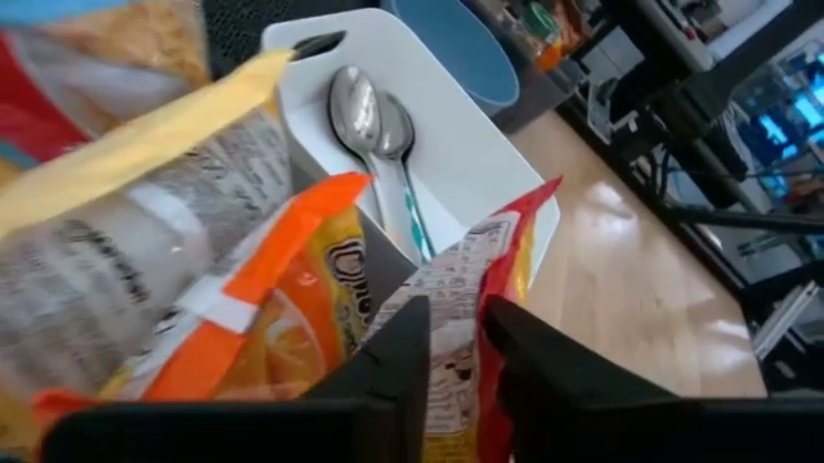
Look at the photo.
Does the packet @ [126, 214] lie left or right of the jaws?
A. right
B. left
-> B
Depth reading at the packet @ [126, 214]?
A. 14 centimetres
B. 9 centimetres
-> B
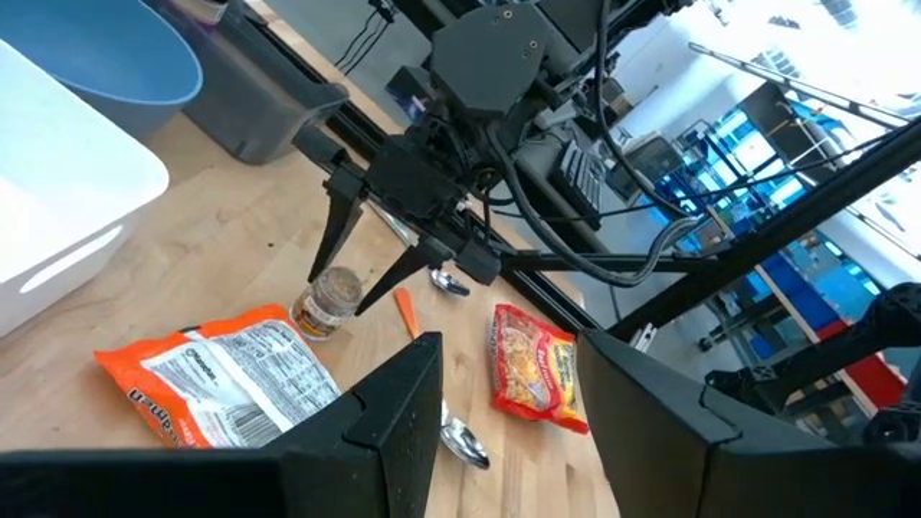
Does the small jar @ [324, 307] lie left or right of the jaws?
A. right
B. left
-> B
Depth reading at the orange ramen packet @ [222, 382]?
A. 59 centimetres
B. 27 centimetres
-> B
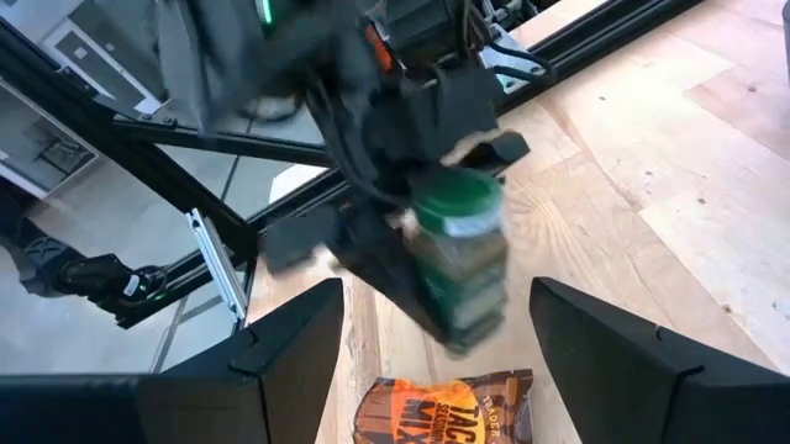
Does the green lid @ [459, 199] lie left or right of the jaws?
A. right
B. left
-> A
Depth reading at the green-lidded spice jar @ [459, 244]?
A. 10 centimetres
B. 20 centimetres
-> B
